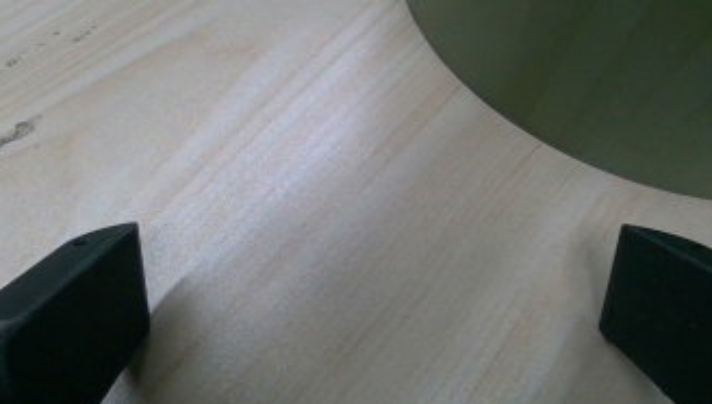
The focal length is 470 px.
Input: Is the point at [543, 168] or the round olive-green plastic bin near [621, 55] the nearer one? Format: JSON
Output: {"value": "round olive-green plastic bin near [621, 55]"}
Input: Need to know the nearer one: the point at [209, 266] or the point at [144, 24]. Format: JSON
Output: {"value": "point at [209, 266]"}
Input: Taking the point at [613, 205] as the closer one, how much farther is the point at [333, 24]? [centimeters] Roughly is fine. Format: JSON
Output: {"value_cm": 2}
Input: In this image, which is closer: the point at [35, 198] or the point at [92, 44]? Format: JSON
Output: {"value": "point at [35, 198]"}
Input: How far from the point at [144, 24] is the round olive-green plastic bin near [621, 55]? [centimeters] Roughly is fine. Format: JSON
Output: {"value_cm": 12}
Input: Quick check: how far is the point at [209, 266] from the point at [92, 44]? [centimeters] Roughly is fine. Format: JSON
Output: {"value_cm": 8}
